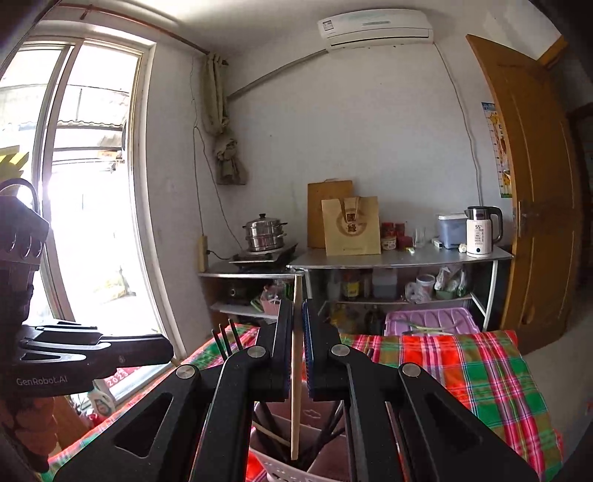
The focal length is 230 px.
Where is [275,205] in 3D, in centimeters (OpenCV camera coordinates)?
(-14.3, -32.0, 165.2)

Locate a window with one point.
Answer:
(74, 185)

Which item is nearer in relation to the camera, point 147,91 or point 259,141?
point 147,91

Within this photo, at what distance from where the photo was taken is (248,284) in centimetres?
148.0

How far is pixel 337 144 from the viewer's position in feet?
4.602

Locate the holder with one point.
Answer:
(281, 467)

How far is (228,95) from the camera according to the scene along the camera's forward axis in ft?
5.059

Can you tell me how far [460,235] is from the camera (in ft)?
3.365

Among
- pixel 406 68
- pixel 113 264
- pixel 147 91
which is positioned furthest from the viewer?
pixel 113 264

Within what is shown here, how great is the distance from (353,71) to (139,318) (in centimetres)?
325.0

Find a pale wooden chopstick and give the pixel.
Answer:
[295,408]

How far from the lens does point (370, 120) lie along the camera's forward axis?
1.283m

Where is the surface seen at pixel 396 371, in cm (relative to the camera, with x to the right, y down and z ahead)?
(3.7, 4.4, 6.8)

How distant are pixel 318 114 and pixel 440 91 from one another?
0.899 m

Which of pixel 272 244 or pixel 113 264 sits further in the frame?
pixel 113 264

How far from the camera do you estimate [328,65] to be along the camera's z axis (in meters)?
1.259

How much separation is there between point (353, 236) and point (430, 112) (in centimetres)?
101.4

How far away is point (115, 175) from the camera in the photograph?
240.8 centimetres

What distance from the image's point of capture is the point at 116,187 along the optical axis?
247.8 cm

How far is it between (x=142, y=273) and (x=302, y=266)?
984mm
